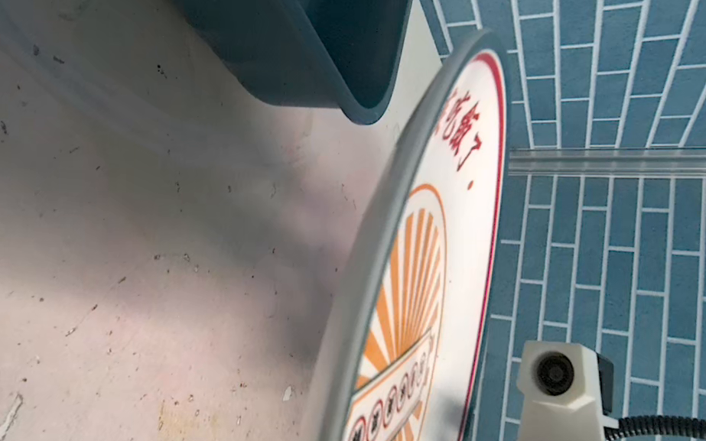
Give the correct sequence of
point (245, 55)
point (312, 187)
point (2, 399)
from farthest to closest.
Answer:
point (312, 187)
point (245, 55)
point (2, 399)

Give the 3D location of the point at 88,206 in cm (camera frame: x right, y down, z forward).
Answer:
(-10.6, -0.5, 19.3)

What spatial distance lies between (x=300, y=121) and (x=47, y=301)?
211 millimetres

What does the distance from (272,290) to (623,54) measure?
0.561 m

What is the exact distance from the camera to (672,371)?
82.3 cm

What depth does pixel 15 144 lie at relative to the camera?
16.5cm

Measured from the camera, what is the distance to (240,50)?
9.14 inches

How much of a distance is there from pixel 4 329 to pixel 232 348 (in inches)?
5.58

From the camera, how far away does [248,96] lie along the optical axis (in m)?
0.294

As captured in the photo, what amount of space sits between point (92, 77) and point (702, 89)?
77.0 cm

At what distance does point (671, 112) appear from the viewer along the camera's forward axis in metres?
0.794

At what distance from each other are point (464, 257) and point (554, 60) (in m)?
0.596

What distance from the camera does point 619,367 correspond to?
0.846 meters

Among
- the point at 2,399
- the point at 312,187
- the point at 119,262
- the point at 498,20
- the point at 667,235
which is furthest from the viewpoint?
the point at 667,235

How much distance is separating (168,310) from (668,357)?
0.825 m

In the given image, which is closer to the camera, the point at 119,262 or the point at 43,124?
the point at 43,124

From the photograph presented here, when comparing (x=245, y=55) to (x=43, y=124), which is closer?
(x=43, y=124)

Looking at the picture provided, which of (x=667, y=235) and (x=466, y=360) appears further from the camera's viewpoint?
(x=667, y=235)

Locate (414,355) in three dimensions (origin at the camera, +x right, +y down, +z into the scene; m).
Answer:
(0.019, 0.041, 0.168)

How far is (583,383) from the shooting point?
0.248m

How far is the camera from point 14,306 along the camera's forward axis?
0.544ft

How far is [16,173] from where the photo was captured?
16.5cm

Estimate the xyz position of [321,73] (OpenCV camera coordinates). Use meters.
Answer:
(-0.016, -0.058, 0.226)
